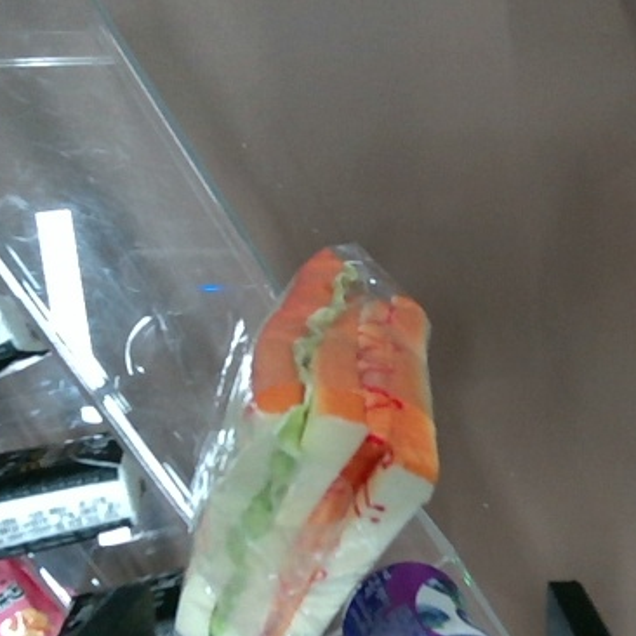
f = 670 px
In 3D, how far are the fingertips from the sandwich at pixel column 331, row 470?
Distance is 2.8 centimeters.

